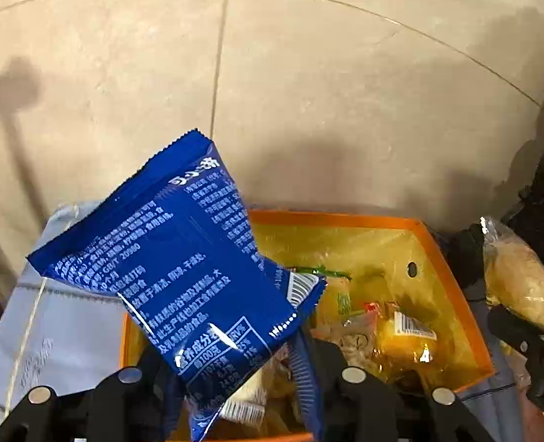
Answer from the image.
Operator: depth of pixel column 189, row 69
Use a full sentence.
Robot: The distance from the camera to pixel column 189, row 69 is 297 millimetres.
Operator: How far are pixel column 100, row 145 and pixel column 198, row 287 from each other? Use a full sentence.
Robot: The straight-line distance between pixel column 100, row 145 and pixel column 198, row 287 is 350 millimetres.
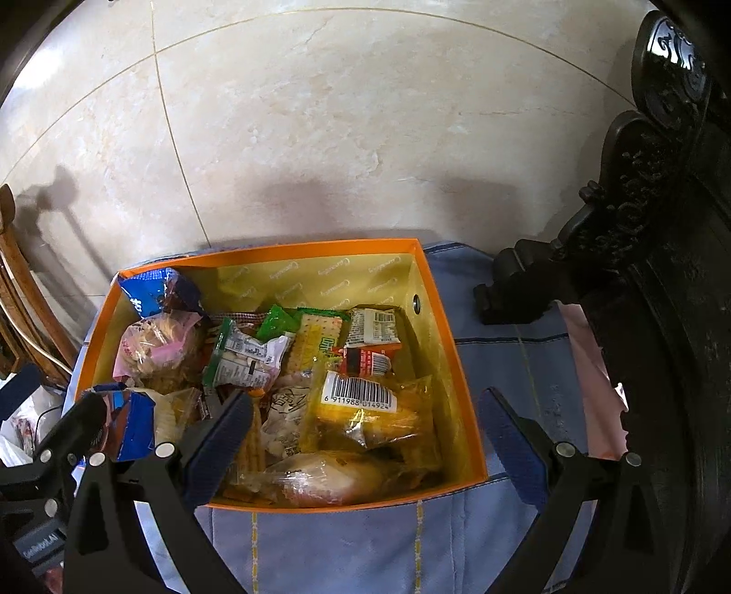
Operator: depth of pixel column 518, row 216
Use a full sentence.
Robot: The distance from the camera to pixel column 518, row 216 is 310 millimetres.
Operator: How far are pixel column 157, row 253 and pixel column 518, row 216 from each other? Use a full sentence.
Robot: The straight-line distance between pixel column 157, row 253 and pixel column 518, row 216 is 527 millimetres.
